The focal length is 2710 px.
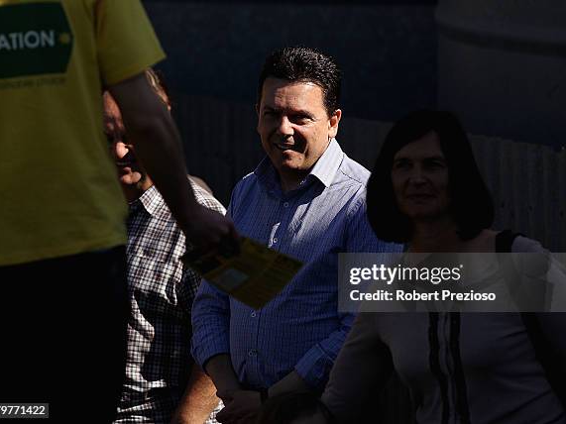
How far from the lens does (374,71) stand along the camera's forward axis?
2566cm

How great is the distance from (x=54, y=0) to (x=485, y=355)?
2118 mm

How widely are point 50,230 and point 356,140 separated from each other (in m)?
12.0

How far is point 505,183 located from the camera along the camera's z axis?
1440 cm

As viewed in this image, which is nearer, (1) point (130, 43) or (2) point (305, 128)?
(1) point (130, 43)

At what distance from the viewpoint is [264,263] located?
21.0ft

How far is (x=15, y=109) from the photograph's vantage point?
5500mm

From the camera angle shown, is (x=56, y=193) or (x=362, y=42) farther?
(x=362, y=42)

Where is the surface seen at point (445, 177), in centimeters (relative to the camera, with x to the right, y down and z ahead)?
(47, -10, 788)

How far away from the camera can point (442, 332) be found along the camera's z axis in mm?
7363

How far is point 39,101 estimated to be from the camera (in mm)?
5531

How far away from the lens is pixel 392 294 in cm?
769

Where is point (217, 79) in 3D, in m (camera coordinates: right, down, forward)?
(-0.66, -1.33, 27.25)

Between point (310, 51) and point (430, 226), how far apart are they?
6.14ft

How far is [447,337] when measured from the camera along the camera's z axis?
7340 mm

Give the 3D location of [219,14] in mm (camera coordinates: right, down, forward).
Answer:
(-631, -1966, 26969)

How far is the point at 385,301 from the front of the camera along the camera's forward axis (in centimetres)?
770

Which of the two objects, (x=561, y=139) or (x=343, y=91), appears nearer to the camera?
(x=561, y=139)

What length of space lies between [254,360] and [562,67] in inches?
309

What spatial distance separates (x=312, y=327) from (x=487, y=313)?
153cm

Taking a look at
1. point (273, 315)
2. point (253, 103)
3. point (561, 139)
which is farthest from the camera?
point (253, 103)

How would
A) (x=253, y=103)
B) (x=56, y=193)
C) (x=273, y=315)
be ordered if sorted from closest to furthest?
1. (x=56, y=193)
2. (x=273, y=315)
3. (x=253, y=103)

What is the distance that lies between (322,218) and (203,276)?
101 inches
